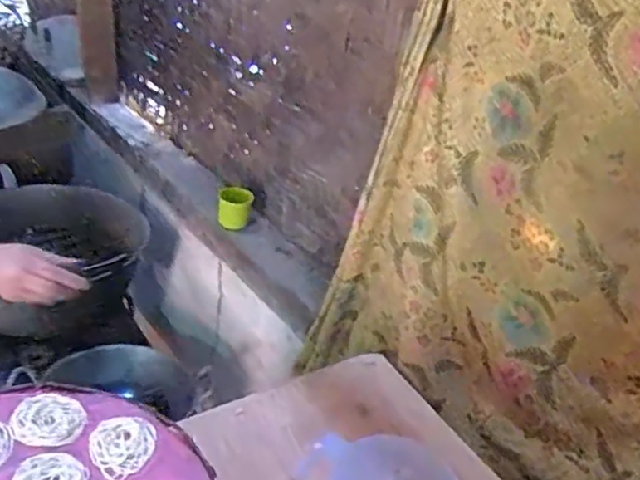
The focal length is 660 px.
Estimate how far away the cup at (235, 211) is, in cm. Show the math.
Edges: (235, 186), (235, 231)
Real size ≈ 10.4 cm
Size in pixels = 231 - 186 = 45 px
Distance = focal length * real size / size in pixels = 660 * 10.4 / 45 = 152.5 cm
